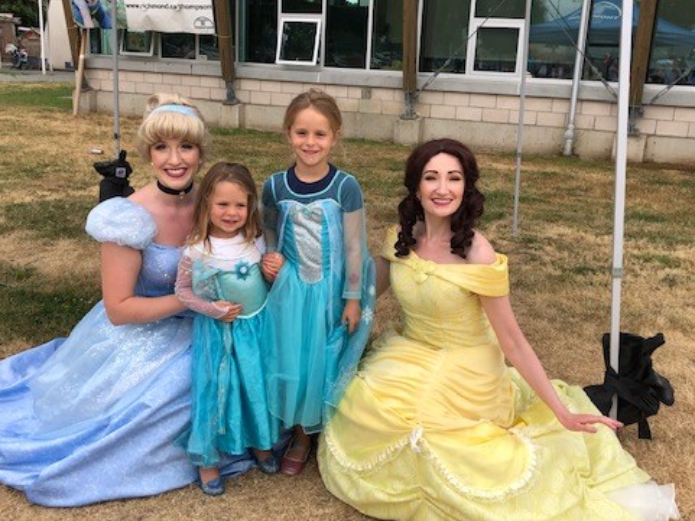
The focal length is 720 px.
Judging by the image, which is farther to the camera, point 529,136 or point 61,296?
point 529,136

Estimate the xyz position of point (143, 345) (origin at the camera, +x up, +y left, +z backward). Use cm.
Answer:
(-33, 78, -277)

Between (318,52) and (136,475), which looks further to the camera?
(318,52)

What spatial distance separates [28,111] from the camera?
14645 mm

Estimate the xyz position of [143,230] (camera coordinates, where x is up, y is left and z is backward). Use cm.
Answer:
(11, 72, -259)

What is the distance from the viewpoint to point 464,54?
38.8 feet

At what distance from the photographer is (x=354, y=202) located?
2.65 m

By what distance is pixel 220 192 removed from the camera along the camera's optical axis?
8.34ft

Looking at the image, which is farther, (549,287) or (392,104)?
(392,104)

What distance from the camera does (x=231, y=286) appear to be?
2.59m

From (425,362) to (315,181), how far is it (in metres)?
0.78

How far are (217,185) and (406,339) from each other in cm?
93

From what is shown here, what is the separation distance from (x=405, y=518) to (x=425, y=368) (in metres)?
0.53

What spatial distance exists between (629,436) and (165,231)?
220cm

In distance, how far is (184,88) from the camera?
13782 millimetres

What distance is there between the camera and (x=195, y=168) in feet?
9.09

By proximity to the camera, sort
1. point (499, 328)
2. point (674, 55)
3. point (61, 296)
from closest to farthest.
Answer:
point (499, 328) → point (61, 296) → point (674, 55)

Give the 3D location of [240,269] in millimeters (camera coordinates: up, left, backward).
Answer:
(-31, 381, -2583)

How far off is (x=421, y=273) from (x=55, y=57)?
31678 mm

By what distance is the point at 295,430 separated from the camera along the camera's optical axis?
9.63 feet

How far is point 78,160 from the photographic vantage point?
32.0ft

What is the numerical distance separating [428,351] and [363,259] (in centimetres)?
42

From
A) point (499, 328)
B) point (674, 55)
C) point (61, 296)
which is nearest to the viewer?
point (499, 328)
